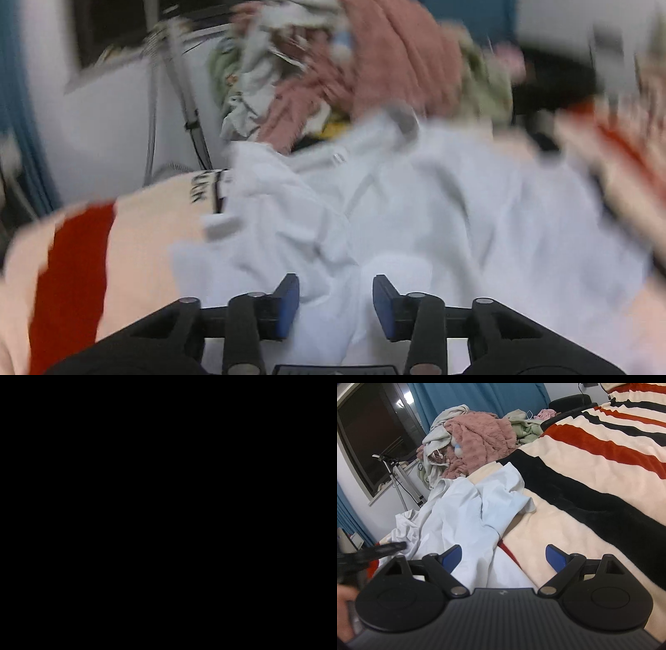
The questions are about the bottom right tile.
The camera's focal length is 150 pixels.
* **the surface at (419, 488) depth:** 4.3 feet
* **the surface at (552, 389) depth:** 4.3 feet
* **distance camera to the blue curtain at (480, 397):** 4.1 feet
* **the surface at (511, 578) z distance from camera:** 0.6 feet
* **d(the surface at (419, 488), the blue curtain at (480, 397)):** 3.6 feet
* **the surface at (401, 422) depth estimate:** 3.9 feet
